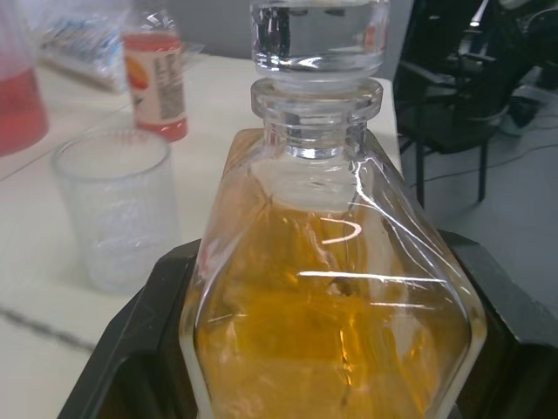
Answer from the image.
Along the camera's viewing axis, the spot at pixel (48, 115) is 0.453 m out.
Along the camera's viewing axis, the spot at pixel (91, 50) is 0.530 m out.
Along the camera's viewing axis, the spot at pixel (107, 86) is 0.524 m out.
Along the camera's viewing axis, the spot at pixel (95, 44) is 0.532 m out.
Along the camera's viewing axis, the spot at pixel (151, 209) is 0.212 m out.
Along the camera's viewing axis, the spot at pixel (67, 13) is 0.587 m out.
